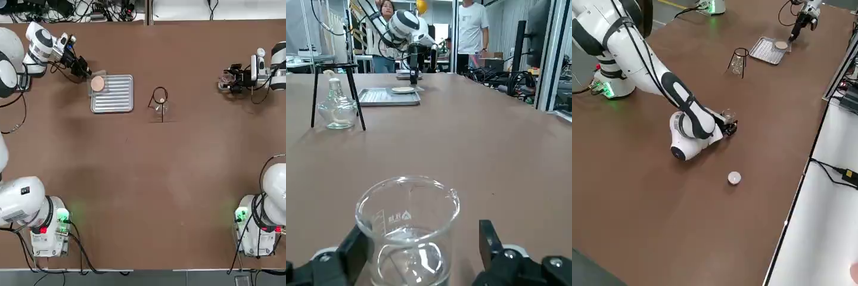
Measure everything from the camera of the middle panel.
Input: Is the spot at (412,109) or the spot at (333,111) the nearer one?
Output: spot at (333,111)
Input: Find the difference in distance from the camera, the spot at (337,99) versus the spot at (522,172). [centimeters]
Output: 16.2
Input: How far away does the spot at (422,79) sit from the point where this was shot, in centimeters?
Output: 134.6
